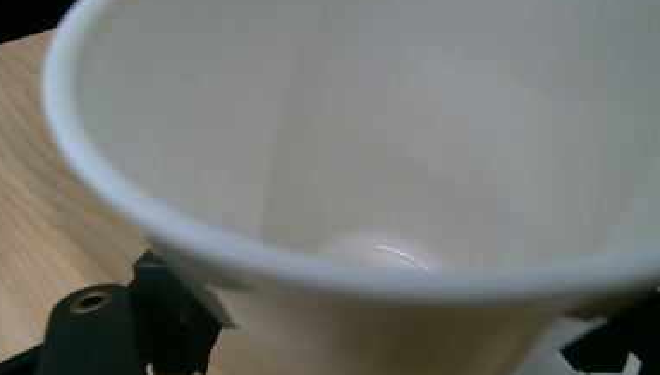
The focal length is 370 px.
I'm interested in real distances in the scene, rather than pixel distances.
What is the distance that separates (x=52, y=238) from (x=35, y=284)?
0.03 m

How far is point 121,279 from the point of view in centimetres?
20.3

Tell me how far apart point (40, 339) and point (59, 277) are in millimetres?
34

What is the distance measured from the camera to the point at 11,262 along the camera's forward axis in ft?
0.70

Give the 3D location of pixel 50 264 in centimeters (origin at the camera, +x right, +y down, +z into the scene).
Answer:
(-15.6, 4.3, 21.1)

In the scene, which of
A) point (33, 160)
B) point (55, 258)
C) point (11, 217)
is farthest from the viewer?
point (33, 160)

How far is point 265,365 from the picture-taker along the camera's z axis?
6.78 inches

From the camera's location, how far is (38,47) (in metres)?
0.38

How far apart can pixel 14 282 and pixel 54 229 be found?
0.04 meters

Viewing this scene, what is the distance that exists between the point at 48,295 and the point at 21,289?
16 mm

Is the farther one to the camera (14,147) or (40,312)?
(14,147)

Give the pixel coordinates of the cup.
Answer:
[387, 150]

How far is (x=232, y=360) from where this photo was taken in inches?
6.86

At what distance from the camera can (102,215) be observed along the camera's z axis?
0.766 ft

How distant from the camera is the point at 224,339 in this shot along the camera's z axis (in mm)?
181

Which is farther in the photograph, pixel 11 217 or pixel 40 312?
pixel 11 217

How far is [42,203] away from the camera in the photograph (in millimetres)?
241

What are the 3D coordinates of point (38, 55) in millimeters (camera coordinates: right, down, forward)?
(-286, -129, 370)
